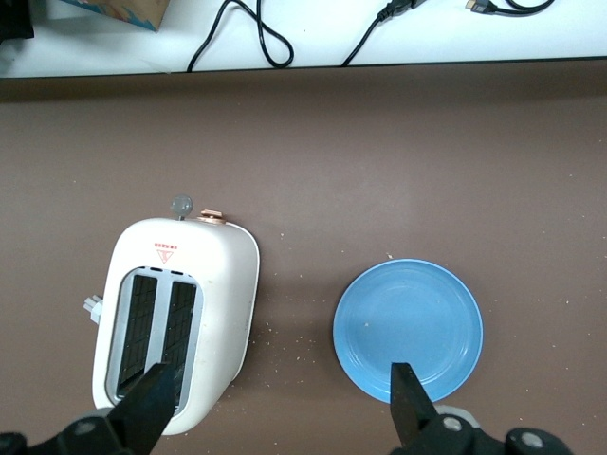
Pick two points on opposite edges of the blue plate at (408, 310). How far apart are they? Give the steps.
Real size ≈ 19.8 cm
Opposite edges: (333, 333), (482, 327)
Size in pixels = sqrt((482 - 333)^2 + (333 - 327)^2) = 149 px
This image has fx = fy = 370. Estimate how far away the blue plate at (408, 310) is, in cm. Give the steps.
Distance = focal length * real size / size in pixels = 370 * 19.8 / 149 = 49.2 cm
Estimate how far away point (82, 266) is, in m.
0.540
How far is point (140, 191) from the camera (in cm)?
53.5
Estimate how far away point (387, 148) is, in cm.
51.8
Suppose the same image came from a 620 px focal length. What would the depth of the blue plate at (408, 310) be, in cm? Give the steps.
Distance = focal length * real size / size in pixels = 620 * 19.8 / 149 = 82.4 cm
